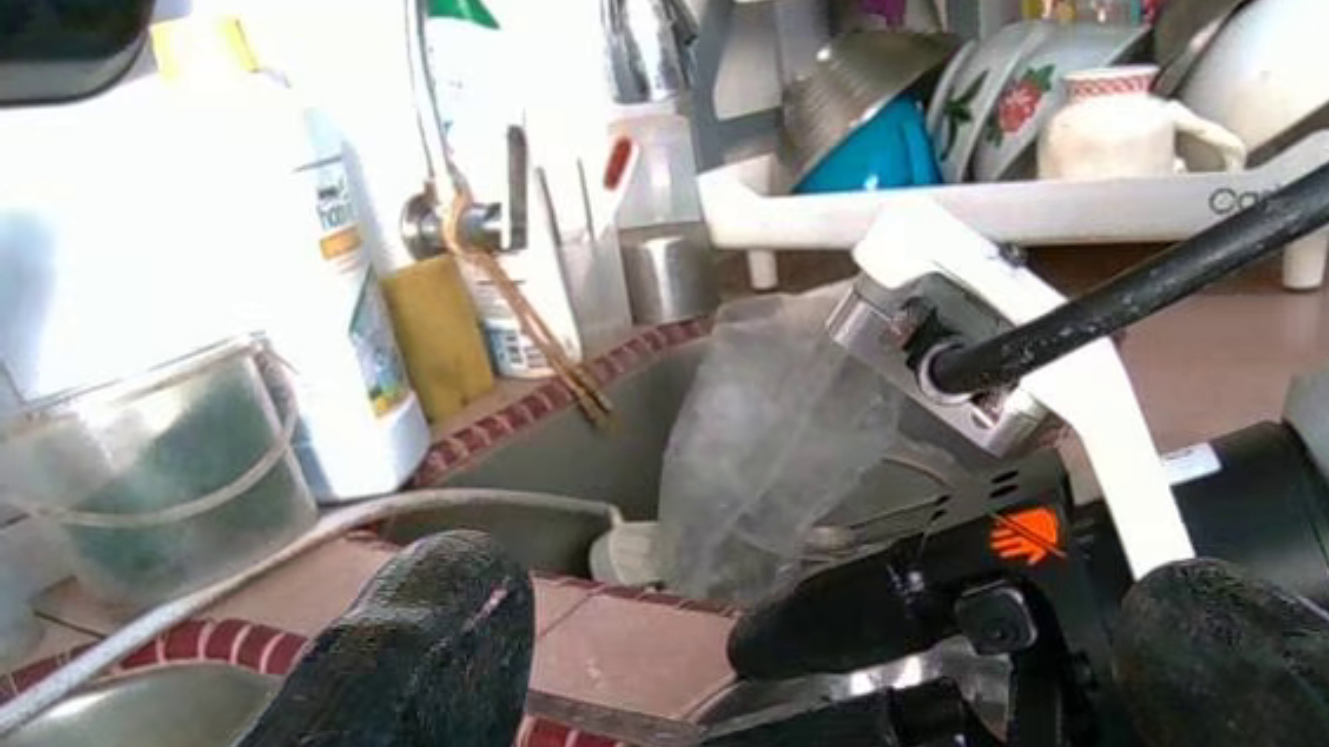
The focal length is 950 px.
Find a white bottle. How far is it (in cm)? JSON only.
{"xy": [269, 180], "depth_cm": 43.0}
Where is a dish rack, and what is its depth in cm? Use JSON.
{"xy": [750, 210], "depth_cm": 73.9}
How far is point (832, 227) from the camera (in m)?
0.711
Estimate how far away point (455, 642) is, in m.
0.079
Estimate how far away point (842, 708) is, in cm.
16.5
